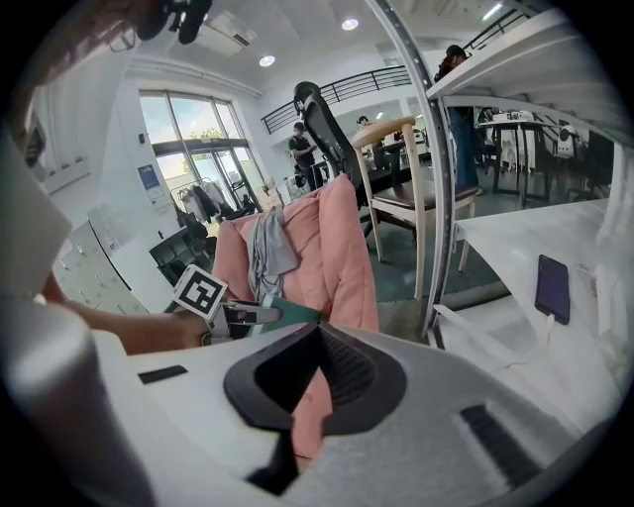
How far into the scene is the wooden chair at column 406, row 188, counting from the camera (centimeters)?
Roughly 63.9 centimeters.
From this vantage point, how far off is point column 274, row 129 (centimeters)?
Roughly 491.7 centimeters.
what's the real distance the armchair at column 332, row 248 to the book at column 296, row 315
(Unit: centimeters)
Roughly 20.2 centimeters.
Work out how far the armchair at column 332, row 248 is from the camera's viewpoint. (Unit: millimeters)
Roughly 414 millimeters.
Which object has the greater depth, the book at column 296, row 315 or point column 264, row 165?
Point column 264, row 165.
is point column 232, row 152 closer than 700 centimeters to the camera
Yes.
